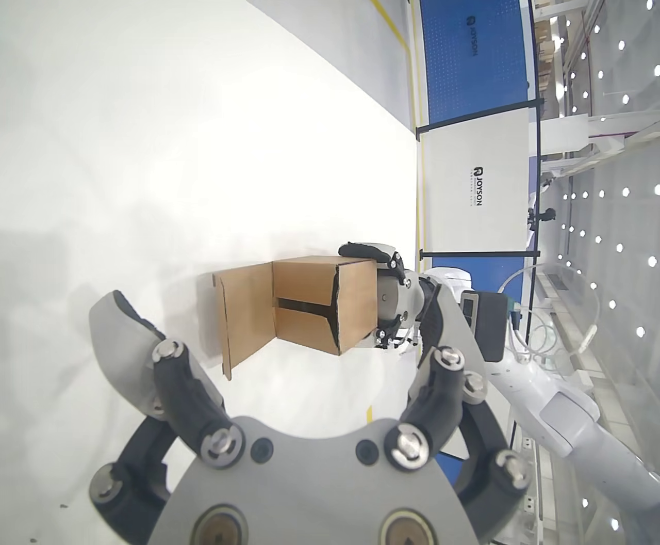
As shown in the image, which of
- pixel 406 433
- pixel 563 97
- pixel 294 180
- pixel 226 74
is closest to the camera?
pixel 406 433

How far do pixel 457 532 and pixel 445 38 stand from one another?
11.458ft

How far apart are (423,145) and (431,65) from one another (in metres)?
0.767

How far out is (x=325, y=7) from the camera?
1.299 m

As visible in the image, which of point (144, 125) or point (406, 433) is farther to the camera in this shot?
point (144, 125)

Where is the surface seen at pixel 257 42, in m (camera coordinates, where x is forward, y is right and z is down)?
(0.208, -0.052, -0.209)

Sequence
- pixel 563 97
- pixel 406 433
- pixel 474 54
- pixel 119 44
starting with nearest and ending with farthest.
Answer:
pixel 406 433 → pixel 119 44 → pixel 474 54 → pixel 563 97

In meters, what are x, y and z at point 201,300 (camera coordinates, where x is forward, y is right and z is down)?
(0.186, -0.087, 0.017)

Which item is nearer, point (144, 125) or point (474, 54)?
point (144, 125)

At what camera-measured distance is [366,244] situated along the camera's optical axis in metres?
0.269

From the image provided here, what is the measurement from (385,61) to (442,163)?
114.6cm

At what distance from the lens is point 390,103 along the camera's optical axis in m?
2.126

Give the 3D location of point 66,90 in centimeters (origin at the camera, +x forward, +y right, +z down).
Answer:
(11.1, -12.7, -9.5)

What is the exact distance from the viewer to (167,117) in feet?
0.507

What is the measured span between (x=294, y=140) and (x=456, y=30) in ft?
10.666

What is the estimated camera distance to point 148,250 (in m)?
0.153

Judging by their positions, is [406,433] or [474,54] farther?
[474,54]

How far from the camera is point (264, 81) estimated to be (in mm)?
219

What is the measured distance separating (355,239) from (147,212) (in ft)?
0.981

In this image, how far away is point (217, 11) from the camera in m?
0.173

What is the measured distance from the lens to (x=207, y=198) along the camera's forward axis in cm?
18.4

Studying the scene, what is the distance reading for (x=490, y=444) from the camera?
64mm

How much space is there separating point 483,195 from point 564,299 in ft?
12.695
